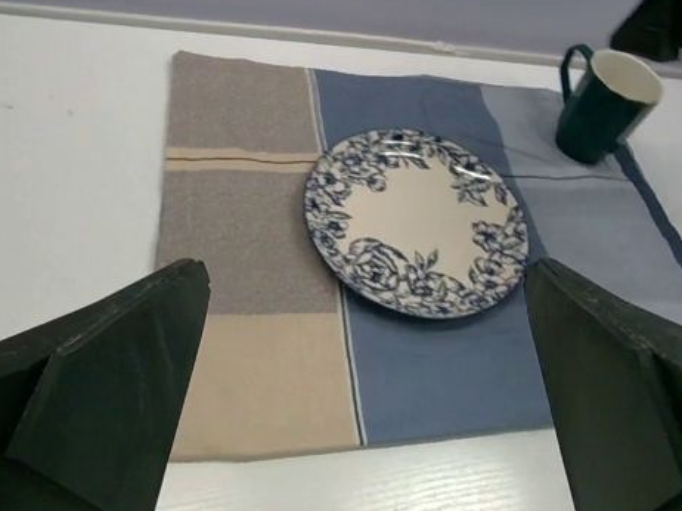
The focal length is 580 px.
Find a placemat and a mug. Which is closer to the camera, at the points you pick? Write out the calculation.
Placemat: at (307, 368), depth ≈ 43.3 cm
Mug: at (619, 90), depth ≈ 61.1 cm
Compare the depths: 43.3 < 61.1
Closer to the camera: placemat
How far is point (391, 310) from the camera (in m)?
0.481
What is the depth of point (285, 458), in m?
0.393
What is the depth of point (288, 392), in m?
0.418
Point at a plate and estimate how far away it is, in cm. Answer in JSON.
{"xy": [412, 220], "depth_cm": 54.2}
